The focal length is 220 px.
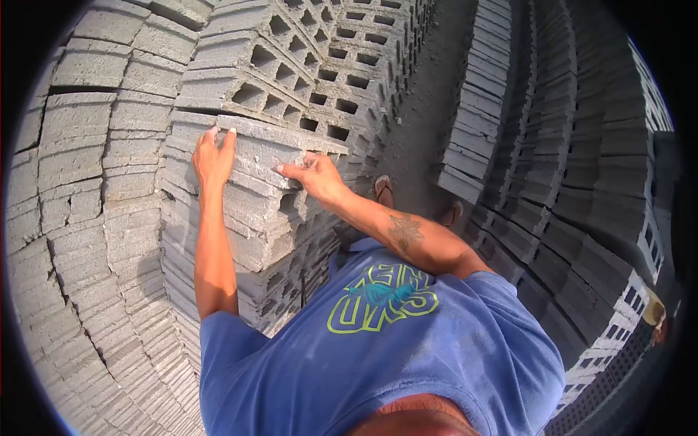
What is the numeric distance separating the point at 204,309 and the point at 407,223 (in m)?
0.365

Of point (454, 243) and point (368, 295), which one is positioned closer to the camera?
point (368, 295)

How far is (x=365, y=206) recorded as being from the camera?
13.80 inches

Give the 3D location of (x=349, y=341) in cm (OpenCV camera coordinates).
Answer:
(0.2, 10.2, 18.7)

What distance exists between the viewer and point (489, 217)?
94.0cm

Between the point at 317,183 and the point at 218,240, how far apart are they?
19.2 centimetres

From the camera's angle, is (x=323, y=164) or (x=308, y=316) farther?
(x=323, y=164)

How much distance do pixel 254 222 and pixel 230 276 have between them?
110 mm

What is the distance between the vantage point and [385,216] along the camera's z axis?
346mm

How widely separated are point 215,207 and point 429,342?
358 mm

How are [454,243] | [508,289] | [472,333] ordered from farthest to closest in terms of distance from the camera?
[454,243], [508,289], [472,333]

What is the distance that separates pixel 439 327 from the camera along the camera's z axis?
172 mm

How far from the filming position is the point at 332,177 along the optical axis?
355 mm

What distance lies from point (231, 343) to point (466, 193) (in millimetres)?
925

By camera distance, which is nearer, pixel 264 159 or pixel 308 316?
pixel 308 316

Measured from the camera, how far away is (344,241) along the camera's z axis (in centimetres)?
59.9

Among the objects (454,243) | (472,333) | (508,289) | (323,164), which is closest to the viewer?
(472,333)

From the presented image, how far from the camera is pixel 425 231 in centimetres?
33.1

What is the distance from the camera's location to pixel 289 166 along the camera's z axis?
353 mm

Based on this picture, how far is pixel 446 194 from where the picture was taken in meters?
1.219

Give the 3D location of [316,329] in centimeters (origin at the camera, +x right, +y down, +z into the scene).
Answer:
(-3.2, 10.1, 21.1)

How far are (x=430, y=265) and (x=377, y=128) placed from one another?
0.704 metres

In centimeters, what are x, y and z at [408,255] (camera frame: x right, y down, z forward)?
(9.8, 4.0, 35.2)
